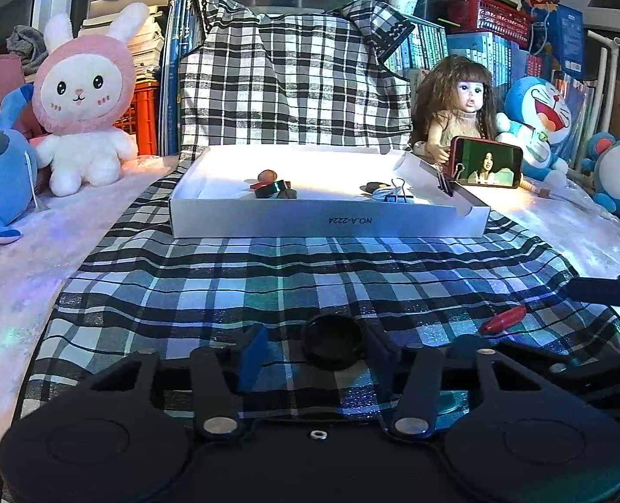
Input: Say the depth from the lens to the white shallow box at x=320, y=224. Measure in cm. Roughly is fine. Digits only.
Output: 27
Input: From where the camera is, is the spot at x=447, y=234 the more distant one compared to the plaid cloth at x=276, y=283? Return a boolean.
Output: True
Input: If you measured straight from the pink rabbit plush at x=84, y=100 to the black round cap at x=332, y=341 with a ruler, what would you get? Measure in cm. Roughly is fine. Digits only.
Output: 43
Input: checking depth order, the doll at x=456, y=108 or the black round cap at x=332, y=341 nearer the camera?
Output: black round cap
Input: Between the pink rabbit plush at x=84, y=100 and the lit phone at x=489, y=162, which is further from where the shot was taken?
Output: lit phone
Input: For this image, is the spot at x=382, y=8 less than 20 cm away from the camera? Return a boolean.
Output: False
